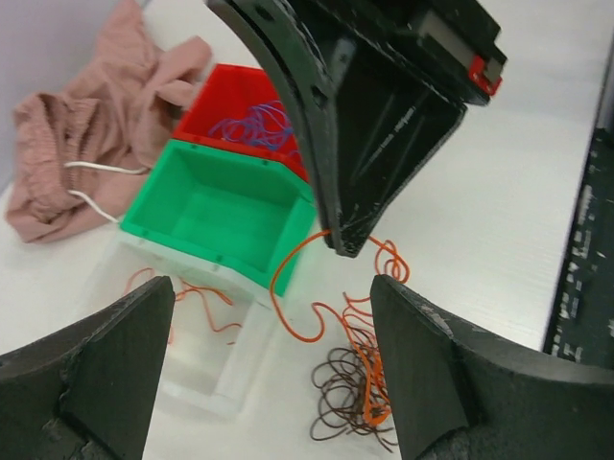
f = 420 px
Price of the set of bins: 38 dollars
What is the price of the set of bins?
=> The set of bins costs 38 dollars.
Does the green bin at (218,205) or the surface at (385,62) sit farther from the camera?
=> The green bin at (218,205).
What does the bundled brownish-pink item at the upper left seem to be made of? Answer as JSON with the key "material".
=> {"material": "fabric"}
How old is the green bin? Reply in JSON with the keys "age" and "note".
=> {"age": null, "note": "The photo can't show how old the green bin is."}
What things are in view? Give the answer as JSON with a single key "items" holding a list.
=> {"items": ["black gripper", "red bin", "green bin", "clear or white bin", "orange strands", "dark brown strands", "purple strands", "brownish-pink cloth", "white table surface"]}
